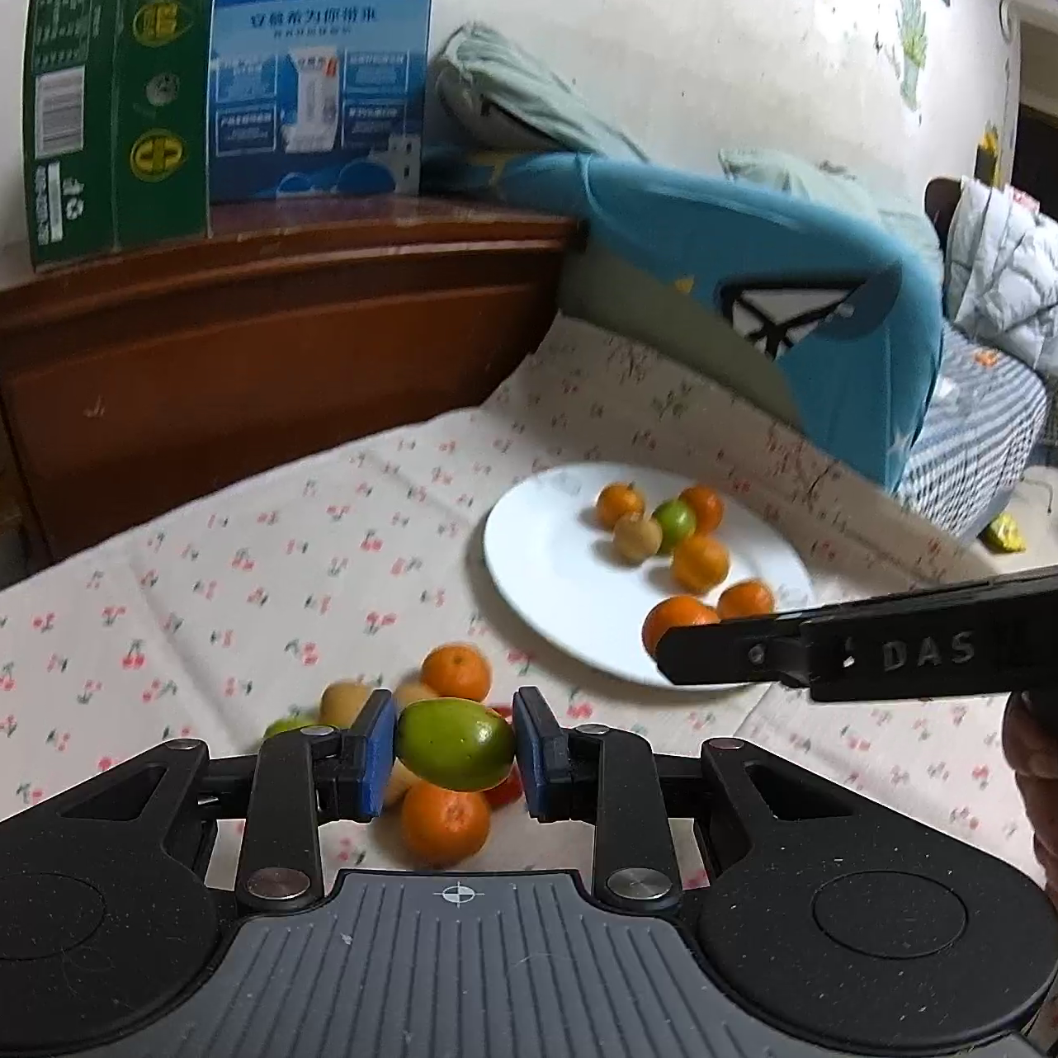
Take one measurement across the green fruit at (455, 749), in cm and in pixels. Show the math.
True span: about 2.2 cm
Edges: (453, 790), (458, 698)
Apparent span = sqrt((458 - 453)^2 + (790 - 698)^2) = 92 px
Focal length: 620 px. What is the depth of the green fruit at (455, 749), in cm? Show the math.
Depth = focal length * true span / apparent span = 620 * 2.2 / 92 = 14.8 cm
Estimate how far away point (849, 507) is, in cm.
35.2
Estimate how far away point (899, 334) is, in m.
0.288
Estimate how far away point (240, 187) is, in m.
0.531
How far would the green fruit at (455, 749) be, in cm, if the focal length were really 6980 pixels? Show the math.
Depth = focal length * true span / apparent span = 6980 * 2.2 / 92 = 166.9 cm
